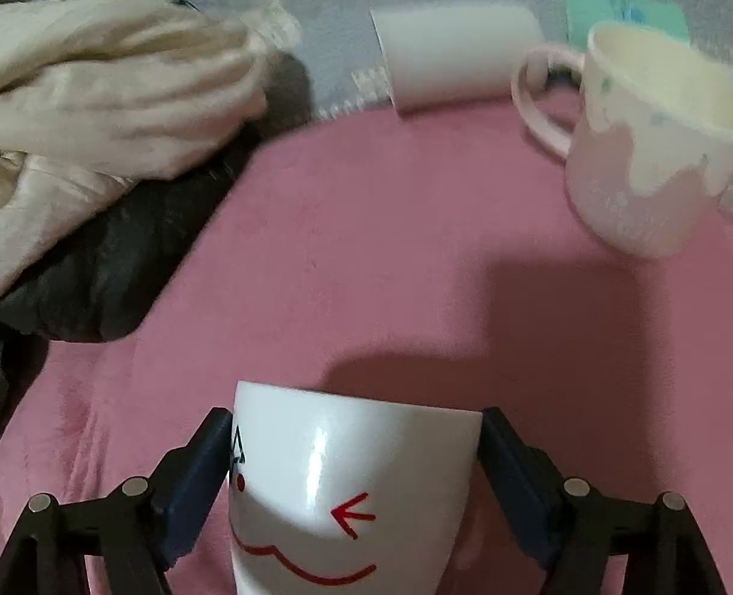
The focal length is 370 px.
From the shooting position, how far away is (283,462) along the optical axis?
0.257ft

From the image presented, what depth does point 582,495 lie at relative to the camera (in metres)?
0.067

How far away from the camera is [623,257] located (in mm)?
153

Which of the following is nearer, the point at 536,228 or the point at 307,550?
the point at 307,550

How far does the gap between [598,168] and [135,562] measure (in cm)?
19.4

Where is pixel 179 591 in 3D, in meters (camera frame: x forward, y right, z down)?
(0.133, -0.101, 0.159)

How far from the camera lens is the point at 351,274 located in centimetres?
19.2

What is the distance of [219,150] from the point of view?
25.6cm

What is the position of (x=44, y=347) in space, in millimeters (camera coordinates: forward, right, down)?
(266, -328, 47)

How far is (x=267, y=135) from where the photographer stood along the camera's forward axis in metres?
0.301

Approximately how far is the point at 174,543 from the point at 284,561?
2.8 cm

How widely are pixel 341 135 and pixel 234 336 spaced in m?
0.164

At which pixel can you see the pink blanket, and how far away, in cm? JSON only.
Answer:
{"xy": [356, 269], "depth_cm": 19.2}

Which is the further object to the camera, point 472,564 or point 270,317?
point 270,317

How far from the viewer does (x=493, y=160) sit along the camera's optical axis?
20.0cm

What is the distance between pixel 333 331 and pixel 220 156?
0.179 metres

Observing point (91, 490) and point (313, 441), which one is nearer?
point (313, 441)

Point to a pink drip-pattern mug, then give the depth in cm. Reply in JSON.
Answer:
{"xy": [650, 142], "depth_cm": 9.3}

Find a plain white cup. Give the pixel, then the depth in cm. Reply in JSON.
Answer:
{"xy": [451, 53], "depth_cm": 18.6}

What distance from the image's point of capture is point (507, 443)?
91 mm
